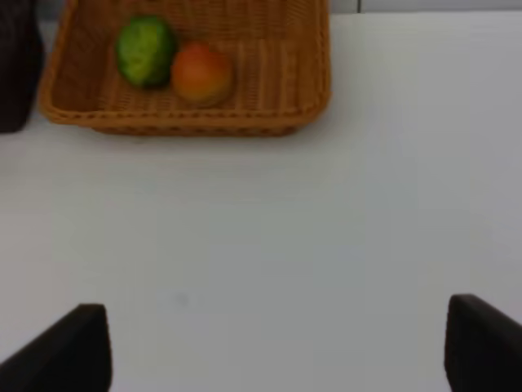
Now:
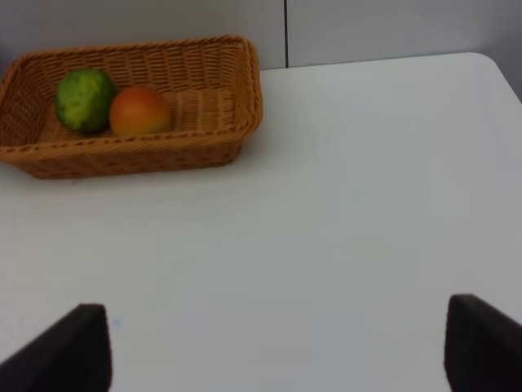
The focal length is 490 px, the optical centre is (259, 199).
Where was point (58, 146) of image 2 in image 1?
[123, 115]
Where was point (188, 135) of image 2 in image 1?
[251, 115]
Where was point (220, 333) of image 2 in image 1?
[273, 320]
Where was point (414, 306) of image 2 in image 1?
hidden
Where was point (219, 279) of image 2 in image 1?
[274, 264]
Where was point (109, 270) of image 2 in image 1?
[171, 241]
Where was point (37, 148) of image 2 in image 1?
[103, 116]
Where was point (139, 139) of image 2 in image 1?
[202, 115]
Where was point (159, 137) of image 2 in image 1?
[222, 115]
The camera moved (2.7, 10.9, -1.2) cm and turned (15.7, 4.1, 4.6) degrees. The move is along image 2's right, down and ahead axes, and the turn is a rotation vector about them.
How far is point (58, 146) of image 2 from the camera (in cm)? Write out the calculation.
Match in image 1: (123, 115)
Lens distortion: small
Without the rotation = (123, 115) rotated by (-15.7, -4.1, -4.6) degrees = (84, 263)
Shift in y = 263 − 146 = 117 px
Pixels from centre = 263 − 199 = 64 px
Depth = (focal length × move down − pixels from centre × move ahead) ÷ shift = (490 × 10.9 − 64 × (-1.2)) ÷ 117 = (5341 − (-76.8)) ÷ 117 = 5417.8 ÷ 117 = 46.3 cm
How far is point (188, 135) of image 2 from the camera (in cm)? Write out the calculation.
Match in image 1: (251, 115)
Lens distortion: small
Without the rotation = (251, 115) rotated by (-15.7, -4.1, -4.6) degrees = (215, 252)
Shift in y = 252 − 135 = 117 px
Pixels from centre = 252 − 199 = 53 px
Depth = (focal length × move down − pixels from centre × move ahead) ÷ shift = (490 × 10.9 − 53 × (-1.2)) ÷ 117 = (5341 − (-63.6)) ÷ 117 = 5404.6 ÷ 117 = 46.2 cm
